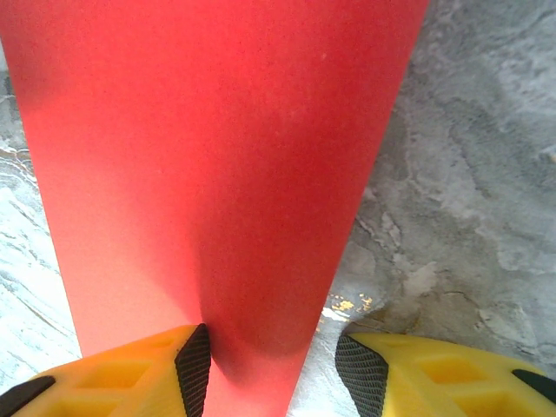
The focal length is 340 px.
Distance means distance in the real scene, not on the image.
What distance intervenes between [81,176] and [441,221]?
0.09 meters

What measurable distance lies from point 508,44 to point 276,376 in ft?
0.32

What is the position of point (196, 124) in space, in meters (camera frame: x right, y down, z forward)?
(-0.017, -0.017, 0.069)

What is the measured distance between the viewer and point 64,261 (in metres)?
0.11

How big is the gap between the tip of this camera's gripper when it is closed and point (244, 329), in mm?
11

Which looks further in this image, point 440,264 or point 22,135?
point 22,135

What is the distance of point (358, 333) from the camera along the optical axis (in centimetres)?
8.5

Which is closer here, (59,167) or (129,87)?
(129,87)

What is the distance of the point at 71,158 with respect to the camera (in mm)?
87

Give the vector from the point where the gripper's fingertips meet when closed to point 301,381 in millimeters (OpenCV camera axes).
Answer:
(6, 18, 11)

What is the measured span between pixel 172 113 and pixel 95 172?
32mm

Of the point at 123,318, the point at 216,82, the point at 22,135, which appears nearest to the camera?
the point at 216,82

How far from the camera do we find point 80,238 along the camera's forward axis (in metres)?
0.10

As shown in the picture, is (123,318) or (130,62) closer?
(130,62)

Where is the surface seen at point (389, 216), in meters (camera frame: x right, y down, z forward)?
(0.022, 0.002, 0.067)

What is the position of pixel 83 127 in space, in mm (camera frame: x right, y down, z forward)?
(-47, -20, 81)

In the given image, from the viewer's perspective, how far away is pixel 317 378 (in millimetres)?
100

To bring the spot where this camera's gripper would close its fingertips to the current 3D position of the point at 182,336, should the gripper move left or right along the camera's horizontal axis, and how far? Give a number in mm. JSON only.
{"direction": "left", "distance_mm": 24}

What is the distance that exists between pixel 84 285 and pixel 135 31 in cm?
8.8

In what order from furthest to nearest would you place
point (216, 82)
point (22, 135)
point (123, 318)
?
1. point (123, 318)
2. point (22, 135)
3. point (216, 82)

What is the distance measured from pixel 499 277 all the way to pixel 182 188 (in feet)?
0.23

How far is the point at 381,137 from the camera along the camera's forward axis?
0.06m

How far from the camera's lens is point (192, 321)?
0.10 metres

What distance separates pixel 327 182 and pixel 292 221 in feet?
0.04

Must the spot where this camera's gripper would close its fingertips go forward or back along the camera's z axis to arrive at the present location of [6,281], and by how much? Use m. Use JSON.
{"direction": "forward", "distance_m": 0.042}

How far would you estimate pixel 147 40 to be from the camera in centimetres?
6.4

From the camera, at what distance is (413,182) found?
62mm
